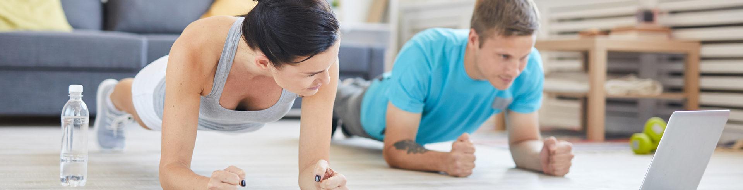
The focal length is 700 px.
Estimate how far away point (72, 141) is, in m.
1.528
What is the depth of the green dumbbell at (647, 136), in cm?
259.2
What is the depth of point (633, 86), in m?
3.150
